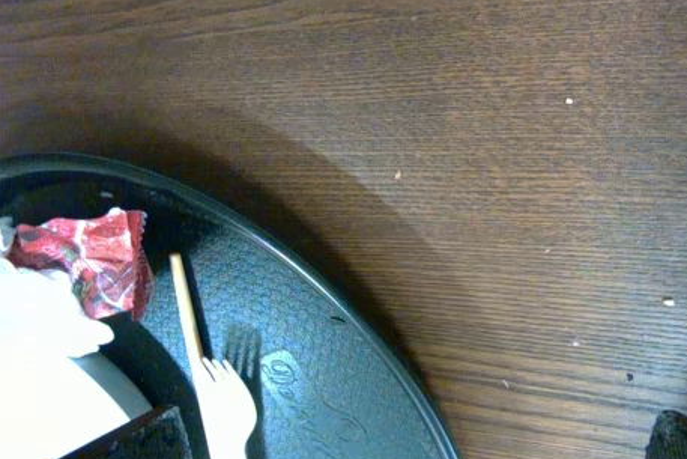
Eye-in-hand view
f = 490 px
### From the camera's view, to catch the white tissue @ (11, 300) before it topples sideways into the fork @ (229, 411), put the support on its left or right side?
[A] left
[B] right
B

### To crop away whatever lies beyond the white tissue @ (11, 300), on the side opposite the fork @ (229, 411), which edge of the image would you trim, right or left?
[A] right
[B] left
B

